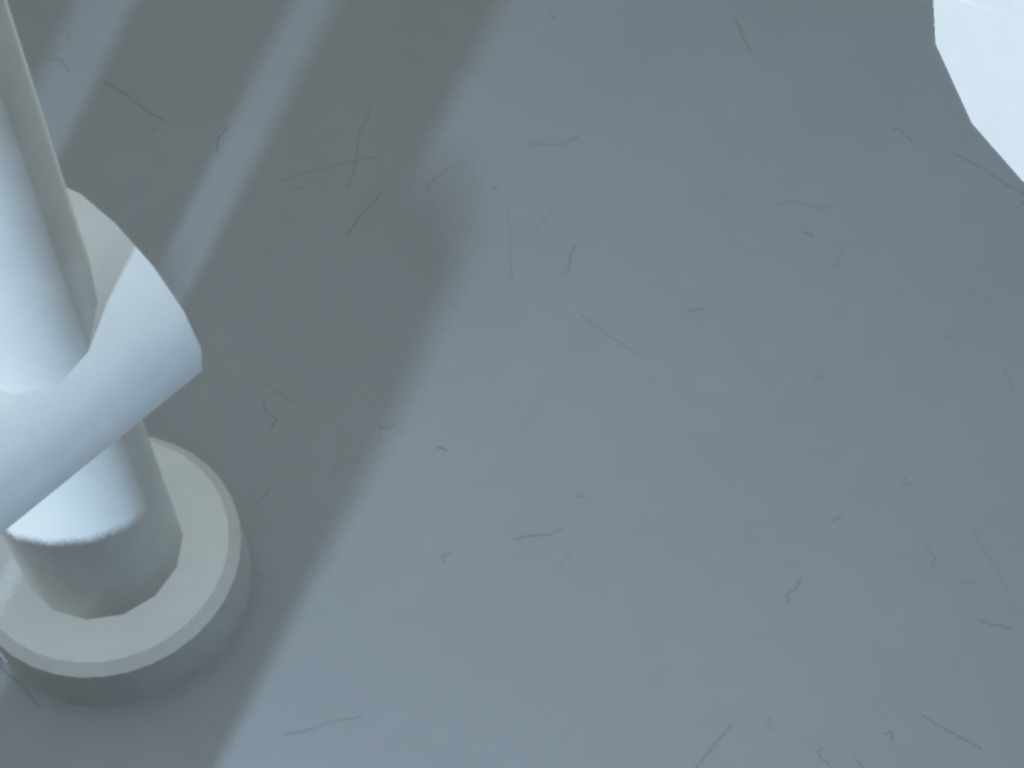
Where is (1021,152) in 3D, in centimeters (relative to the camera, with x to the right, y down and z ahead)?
(9.3, -4.2, 36.5)

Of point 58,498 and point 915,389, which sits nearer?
point 58,498

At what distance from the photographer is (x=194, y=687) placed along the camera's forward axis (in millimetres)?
746

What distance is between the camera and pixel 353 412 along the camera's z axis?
2.654 feet

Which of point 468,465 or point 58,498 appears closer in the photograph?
point 58,498

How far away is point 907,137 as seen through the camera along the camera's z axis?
0.877 m

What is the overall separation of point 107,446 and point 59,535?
54mm

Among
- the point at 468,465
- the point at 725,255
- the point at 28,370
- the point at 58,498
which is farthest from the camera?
the point at 725,255

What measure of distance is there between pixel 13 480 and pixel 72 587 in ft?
0.360

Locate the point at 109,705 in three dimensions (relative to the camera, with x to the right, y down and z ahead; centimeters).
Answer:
(-14.9, 11.9, 73.7)

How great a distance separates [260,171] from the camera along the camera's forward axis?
2.878 ft

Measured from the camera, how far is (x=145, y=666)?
71.7cm

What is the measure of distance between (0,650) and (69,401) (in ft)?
0.551

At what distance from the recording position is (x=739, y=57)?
2.967ft

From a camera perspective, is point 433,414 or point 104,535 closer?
point 104,535

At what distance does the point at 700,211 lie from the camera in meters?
0.858

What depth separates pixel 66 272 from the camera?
57.1cm

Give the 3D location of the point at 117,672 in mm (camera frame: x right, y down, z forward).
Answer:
(-142, 104, 716)

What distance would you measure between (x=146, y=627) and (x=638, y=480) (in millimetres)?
201

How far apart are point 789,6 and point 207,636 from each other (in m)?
0.406

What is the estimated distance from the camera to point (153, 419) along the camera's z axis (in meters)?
0.810

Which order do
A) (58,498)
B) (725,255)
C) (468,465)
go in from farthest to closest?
(725,255) → (468,465) → (58,498)

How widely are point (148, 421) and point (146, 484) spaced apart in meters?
0.130
